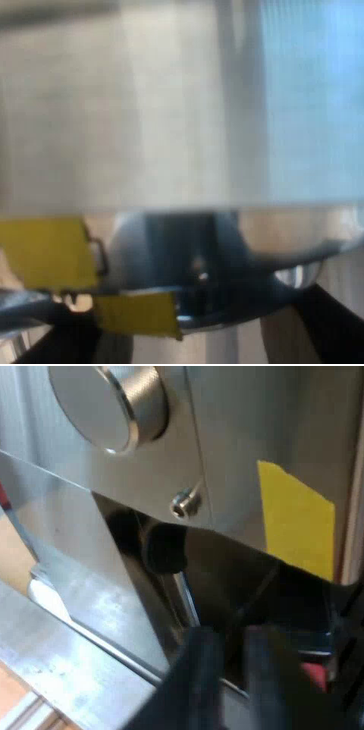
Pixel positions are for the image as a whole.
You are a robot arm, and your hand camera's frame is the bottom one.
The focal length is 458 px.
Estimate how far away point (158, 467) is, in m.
0.172
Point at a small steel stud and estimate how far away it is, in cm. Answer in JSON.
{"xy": [185, 502], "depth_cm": 17.4}
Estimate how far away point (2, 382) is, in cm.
20.0
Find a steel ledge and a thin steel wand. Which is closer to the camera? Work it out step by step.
Steel ledge: at (46, 668), depth ≈ 34.7 cm
Thin steel wand: at (185, 597), depth ≈ 27.9 cm
Compare the depths: 27.9 < 34.7
Answer: thin steel wand
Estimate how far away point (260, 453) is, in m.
0.136
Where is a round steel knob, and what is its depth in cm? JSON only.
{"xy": [111, 400], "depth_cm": 14.2}
